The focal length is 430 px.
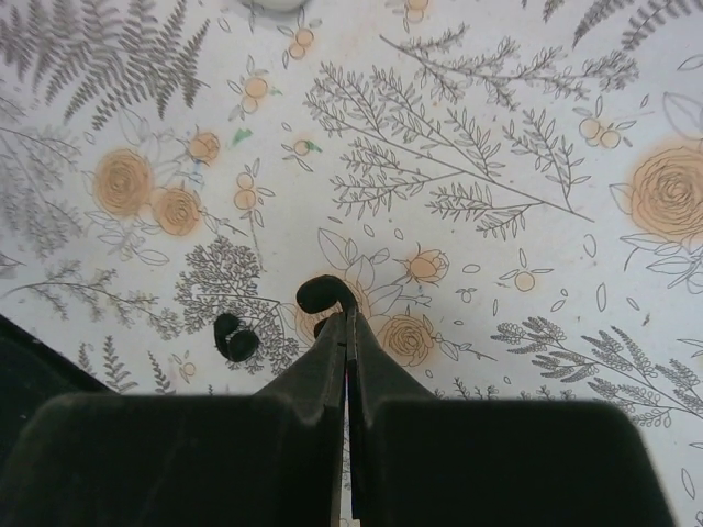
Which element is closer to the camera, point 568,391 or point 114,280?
point 568,391

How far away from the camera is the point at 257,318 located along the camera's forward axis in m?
0.24

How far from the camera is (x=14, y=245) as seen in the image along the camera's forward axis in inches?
10.67

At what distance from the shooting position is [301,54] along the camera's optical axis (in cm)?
22.8

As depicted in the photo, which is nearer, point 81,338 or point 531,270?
point 531,270

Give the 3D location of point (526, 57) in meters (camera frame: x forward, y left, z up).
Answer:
(0.204, -0.084, 0.101)

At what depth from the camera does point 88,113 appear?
257 millimetres

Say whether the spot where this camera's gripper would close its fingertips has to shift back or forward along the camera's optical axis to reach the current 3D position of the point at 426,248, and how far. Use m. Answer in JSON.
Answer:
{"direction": "forward", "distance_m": 0.067}

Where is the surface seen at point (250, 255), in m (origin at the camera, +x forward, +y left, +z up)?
(0.237, 0.055, 0.007)

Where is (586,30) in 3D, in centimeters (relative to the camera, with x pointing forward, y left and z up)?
(19.9, -10.9, 11.1)

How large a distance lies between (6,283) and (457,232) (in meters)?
0.28

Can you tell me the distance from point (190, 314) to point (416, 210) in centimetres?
13.9

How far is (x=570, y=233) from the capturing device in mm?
202

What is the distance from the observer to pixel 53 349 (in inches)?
10.49

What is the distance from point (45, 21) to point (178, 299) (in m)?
0.19

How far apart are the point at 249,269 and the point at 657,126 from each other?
20.9 centimetres

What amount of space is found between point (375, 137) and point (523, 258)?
0.10 m

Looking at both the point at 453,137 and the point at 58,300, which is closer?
the point at 453,137

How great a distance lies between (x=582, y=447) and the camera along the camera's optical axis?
3.2cm

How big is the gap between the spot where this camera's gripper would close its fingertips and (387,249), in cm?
7.9

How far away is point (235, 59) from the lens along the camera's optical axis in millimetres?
236

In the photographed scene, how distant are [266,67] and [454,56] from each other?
3.90 inches

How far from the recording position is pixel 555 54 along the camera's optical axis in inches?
7.94

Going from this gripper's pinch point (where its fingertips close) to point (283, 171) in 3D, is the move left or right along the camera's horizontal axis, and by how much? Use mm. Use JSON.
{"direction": "left", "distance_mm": 35}

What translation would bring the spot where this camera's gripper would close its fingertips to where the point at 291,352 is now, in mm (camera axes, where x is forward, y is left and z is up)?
(84, 31, -27)
